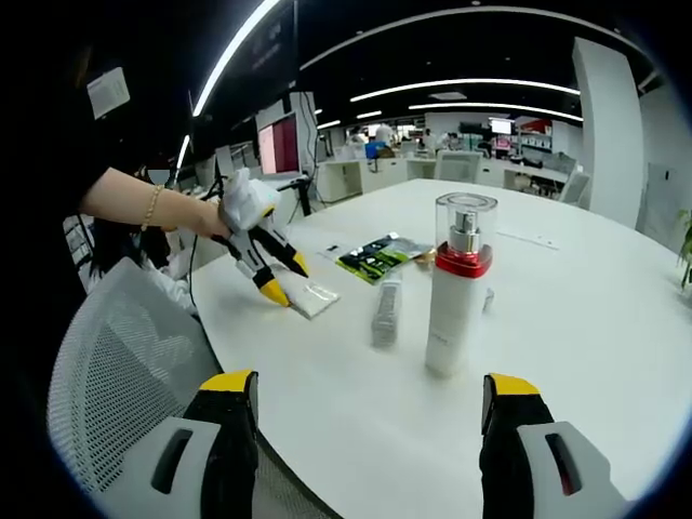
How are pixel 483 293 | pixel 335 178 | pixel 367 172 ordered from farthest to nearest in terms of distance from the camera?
1. pixel 335 178
2. pixel 367 172
3. pixel 483 293

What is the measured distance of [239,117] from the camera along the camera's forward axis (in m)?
0.764

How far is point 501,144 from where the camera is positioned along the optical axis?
3.882 meters

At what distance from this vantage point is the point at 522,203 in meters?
0.680

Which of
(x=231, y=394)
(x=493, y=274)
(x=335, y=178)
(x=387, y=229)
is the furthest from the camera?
(x=335, y=178)

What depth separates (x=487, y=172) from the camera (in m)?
1.954

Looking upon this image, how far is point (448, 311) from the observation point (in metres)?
0.163

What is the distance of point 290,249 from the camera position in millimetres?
378

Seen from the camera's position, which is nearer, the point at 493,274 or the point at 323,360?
the point at 323,360

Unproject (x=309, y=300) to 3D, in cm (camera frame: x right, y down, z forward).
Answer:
(-7.8, 4.9, 34.3)

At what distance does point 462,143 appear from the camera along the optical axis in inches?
171.65

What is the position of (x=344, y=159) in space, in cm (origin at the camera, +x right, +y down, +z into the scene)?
(-25.9, -177.0, 339.0)

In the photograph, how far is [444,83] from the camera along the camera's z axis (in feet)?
11.756

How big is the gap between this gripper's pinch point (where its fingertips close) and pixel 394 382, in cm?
10.0

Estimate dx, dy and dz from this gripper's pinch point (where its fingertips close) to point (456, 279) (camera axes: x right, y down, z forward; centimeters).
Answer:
(5.5, -4.8, 1.8)

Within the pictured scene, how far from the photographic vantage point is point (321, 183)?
3.791 meters

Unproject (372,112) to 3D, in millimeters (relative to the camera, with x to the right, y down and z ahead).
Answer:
(310, -3981, 4832)

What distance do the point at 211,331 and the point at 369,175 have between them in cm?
309.2

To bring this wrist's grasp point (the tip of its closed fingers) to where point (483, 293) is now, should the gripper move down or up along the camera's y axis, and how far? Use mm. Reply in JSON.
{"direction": "up", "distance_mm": 36}

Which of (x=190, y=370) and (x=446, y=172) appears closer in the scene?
(x=190, y=370)

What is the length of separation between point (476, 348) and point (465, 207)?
17.3 cm

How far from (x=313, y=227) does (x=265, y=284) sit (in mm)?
362

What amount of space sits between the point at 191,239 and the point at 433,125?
583.7 cm

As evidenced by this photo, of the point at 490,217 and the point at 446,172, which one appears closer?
the point at 490,217

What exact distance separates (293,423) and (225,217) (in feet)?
0.897

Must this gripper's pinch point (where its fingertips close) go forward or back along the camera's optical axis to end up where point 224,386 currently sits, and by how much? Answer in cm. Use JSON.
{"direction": "back", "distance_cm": 4.9}

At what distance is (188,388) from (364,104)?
20.406 feet
